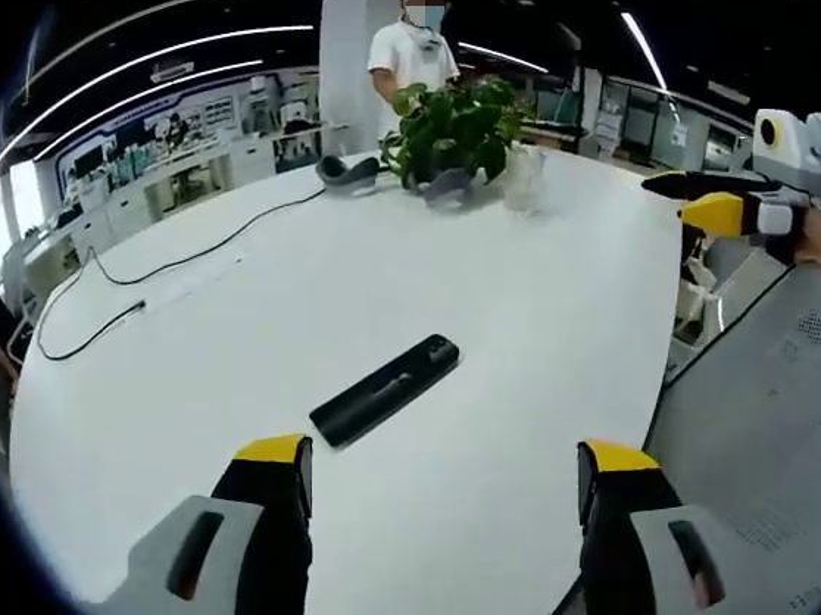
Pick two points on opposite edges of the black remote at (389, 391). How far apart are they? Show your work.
Real span: about 3.9 cm
Endpoints: (376, 371), (400, 409)
Span in pixels = sqrt((400 - 376)^2 + (409 - 371)^2) = 45 px
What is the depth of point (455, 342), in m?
0.32
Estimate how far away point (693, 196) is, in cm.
21.0
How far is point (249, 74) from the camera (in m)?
3.63
